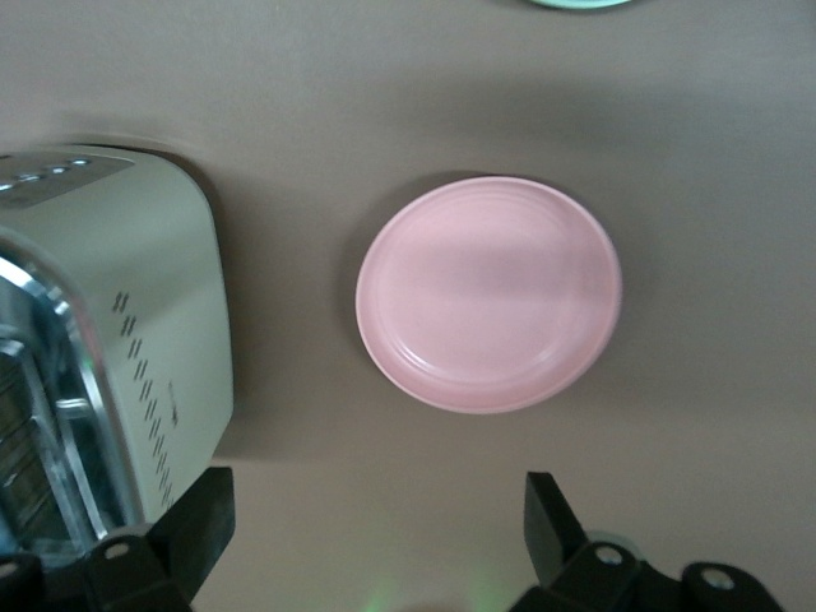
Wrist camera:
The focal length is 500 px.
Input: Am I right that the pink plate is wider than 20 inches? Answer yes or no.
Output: no
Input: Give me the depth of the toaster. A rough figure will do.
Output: 9 inches
